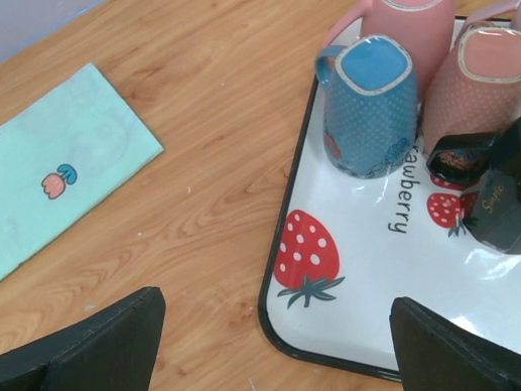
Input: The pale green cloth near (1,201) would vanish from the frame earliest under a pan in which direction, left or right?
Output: Right.
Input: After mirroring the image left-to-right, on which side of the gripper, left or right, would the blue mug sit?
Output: Left.
